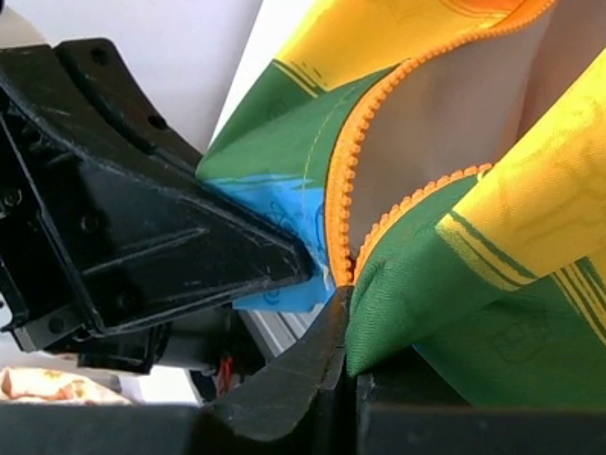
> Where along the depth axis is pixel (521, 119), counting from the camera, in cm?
I'd estimate 25.8 centimetres.
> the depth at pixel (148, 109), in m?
It's about 0.228 metres away.
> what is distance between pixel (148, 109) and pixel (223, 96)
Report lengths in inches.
Approximately 22.9 inches.
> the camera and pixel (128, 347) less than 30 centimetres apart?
Nope.
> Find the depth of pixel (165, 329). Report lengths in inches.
Around 20.7 inches.
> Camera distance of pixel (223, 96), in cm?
It's roughly 79.4 centimetres from the lens.
